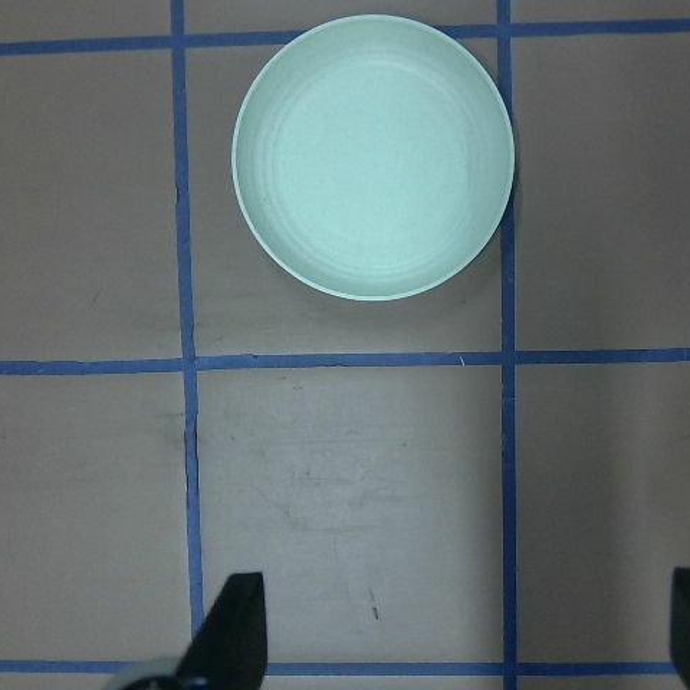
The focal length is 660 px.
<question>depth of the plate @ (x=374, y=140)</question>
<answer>49.0 centimeters</answer>
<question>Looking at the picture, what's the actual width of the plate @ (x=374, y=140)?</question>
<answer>19.8 centimeters</answer>
